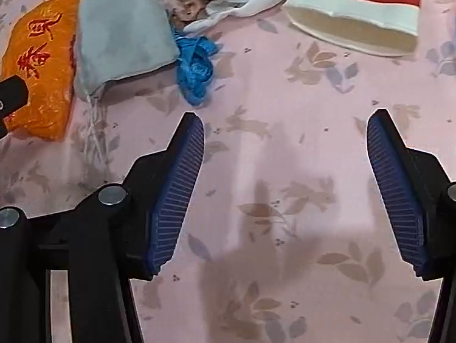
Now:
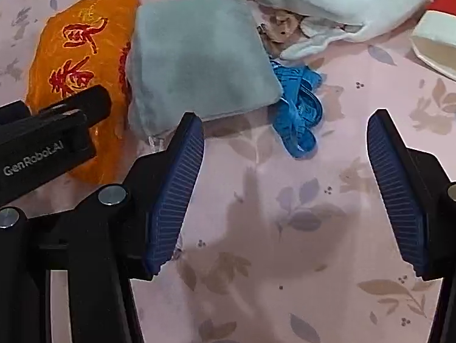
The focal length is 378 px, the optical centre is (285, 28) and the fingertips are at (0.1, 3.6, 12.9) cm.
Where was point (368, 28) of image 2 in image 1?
[252, 4]
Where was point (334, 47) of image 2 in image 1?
[228, 21]
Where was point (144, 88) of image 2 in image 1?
[82, 58]
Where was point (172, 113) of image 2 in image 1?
[100, 72]
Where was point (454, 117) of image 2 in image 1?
[324, 71]
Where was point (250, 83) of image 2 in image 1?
[156, 49]
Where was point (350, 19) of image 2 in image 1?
out of view
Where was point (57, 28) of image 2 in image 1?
[24, 24]
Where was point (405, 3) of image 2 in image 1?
out of view
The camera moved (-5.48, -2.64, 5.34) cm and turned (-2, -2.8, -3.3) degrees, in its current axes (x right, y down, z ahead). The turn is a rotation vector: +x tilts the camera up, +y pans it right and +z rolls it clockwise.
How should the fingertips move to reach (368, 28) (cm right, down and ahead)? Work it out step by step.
Match in image 1: (252, 4)
Lens distortion: small
Without the rotation = (252, 4) rotated by (2, 2.8, 3.3) degrees = (272, -11)
Shift in x = 272 − 368 = -96 px
Pixels from centre = 272 − 285 = -13 px
Depth = (focal length × move right − pixels from centre × move ahead) ÷ shift = (378 × (-5.48) − (-13) × 5.34) ÷ (-96) = (-2071.44 − (-69.42)) ÷ (-96) = -2002.02 ÷ (-96) = 20.9 cm
Right of the camera = (x − centre x) × depth ÷ focal length = (368 − 285) × 20.9 ÷ 378 = 4.6 cm
Down from the camera = (y − centre y) × depth ÷ focal length = (28 − 28) × 20.9 ÷ 378 = 0.0 cm
From the fingertips = (right, down, depth) − fingertips = (4.6, 0.0, 20.9) − (0.1, 3.6, 12.9) = (4.5, -3.6, 8.0) cm
Between the fingers? no
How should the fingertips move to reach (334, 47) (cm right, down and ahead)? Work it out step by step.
Match in image 1: (228, 21)
Lens distortion: small
Without the rotation = (228, 21) rotated by (2, 2.8, 3.3) degrees = (248, 5)
Shift in x = 248 − 334 = -86 px
Pixels from centre = 248 − 285 = -37 px
Depth = (focal length × move right − pixels from centre × move ahead) ÷ shift = (378 × (-5.48) − (-37) × 5.34) ÷ (-86) = (-2071.44 − (-197.58)) ÷ (-86) = -1873.86 ÷ (-86) = 21.8 cm
Right of the camera = (x − centre x) × depth ÷ focal length = (334 − 285) × 21.8 ÷ 378 = 2.8 cm
Down from the camera = (y − centre y) × depth ÷ focal length = (47 − 28) × 21.8 ÷ 378 = 1.1 cm
From the fingertips = (right, down, depth) − fingertips = (2.8, 1.1, 21.8) − (0.1, 3.6, 12.9) = (2.7, -2.5, 8.9) cm
Between the fingers? no
